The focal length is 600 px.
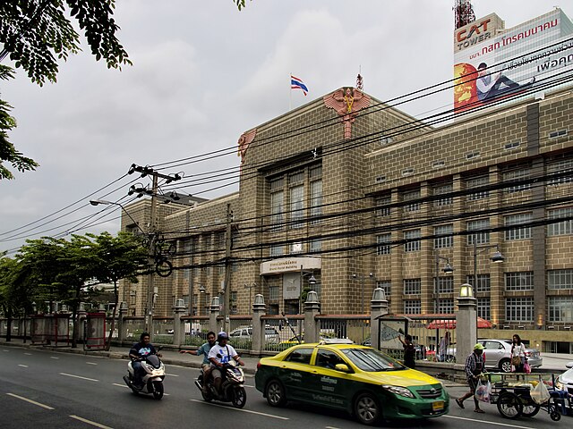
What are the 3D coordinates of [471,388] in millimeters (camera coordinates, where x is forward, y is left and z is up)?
(13672, -4247, -4001)

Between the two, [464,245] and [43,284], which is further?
[464,245]

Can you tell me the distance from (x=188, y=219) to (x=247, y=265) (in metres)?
19.7

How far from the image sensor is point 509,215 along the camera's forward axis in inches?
1693

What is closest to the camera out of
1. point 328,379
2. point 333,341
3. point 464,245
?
point 328,379

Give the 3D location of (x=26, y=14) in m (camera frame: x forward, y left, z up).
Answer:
(6.25, 2.73, 2.10)

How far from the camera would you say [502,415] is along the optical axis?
12820 millimetres

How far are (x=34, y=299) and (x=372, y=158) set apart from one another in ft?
97.0

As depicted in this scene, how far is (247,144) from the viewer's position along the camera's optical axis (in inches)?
2375

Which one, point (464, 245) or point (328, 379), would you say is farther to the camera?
point (464, 245)

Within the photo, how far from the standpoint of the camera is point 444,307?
45969mm

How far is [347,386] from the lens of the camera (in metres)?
11.8

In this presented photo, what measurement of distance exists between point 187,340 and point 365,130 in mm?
25859

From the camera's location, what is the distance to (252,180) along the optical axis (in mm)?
60062

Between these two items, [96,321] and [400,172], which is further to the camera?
[400,172]

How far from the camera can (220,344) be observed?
45.1 ft

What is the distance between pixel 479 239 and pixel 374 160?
446 inches

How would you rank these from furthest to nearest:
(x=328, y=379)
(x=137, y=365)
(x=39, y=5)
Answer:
(x=137, y=365)
(x=328, y=379)
(x=39, y=5)

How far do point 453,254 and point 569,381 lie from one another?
3154 centimetres

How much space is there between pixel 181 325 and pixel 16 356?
338 inches

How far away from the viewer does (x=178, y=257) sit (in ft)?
252

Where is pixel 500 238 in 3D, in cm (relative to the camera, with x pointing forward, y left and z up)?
(4300, -1543, -171)

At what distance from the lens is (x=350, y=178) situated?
50375mm
